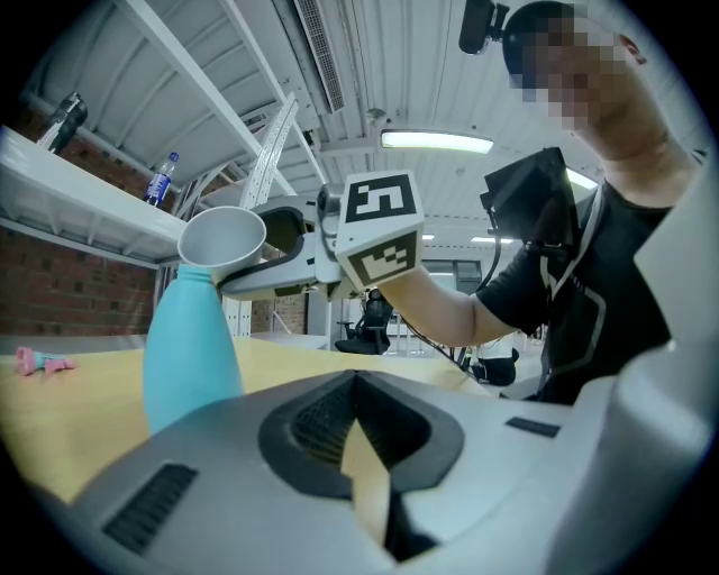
Question: What's the distance from my viewpoint to pixel (376, 200)? Report lengths in centimeters. Number only.
Answer: 13

Question: distance from pixel (374, 156) to pixel (443, 248)? Report lengths in centimeters. Number only.
Answer: 367

Question: What's the depth of pixel (374, 156) in this frame? Report lengths in centimeters. Number only.
Answer: 195

Question: the depth at pixel (351, 160)? Report lengths in centimeters. Number only.
Answer: 204

Question: please estimate depth for pixel (398, 188)
Report lengths in centimeters. Number only.
Answer: 13

